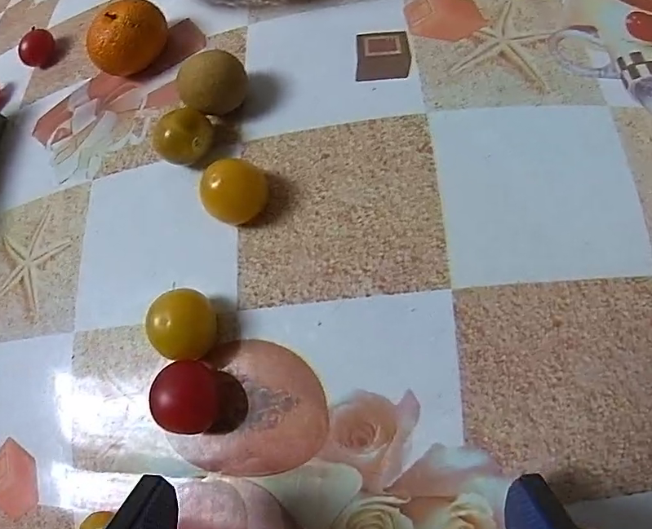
Work out how far the surface at (101,447) is from the camera's viewpoint.
1: 23.7 inches 2: 5.9 inches 3: 47.5 inches 4: 11.8 inches

2

Report the depth value at the surface at (330,314).
1: 5.8 inches 2: 12.7 inches

1

What's the z-distance of the surface at (405,313) from the camera?
1: 2.7 inches 2: 5.6 inches 3: 3.9 inches 4: 1.9 inches

2

Please report the distance between the lens and the surface at (374,389).
1: 9.8 inches 2: 5.4 inches 3: 3.0 inches 4: 1.6 inches

2

From the camera's point of view, is the surface at (426,385) more than 3 inches away?
1: Yes 2: No

1

i need the depth for the surface at (263,472)
1: 3.0 inches 2: 5.3 inches 3: 1.7 inches

2

